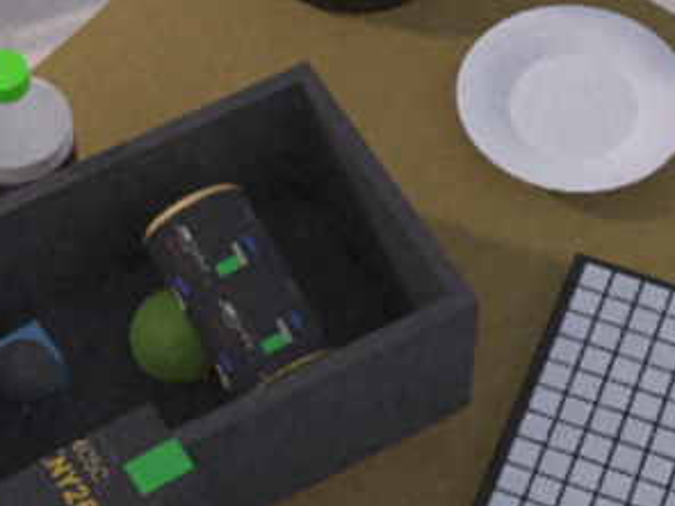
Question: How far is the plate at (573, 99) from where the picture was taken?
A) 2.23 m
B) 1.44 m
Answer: B)

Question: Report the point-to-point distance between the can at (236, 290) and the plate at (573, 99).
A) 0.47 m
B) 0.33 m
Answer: B)

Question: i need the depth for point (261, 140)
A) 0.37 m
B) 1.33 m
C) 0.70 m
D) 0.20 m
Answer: B)

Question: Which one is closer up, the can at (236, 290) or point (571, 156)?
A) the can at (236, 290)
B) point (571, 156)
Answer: A)

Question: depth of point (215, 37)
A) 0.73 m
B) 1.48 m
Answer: B)

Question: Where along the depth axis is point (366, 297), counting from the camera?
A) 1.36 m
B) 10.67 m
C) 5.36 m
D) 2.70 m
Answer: A)

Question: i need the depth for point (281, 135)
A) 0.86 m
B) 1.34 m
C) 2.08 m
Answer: B)

